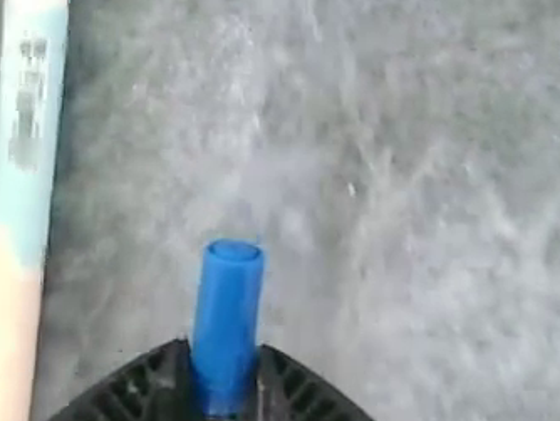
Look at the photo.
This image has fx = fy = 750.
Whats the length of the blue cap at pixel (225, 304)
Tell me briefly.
around 2.9 cm
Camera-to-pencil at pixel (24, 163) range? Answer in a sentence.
Its depth is about 15.7 cm.
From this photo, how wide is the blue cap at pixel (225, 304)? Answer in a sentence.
I'd put it at 1.0 cm.
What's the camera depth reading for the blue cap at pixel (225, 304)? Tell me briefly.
Close to 12.4 cm.
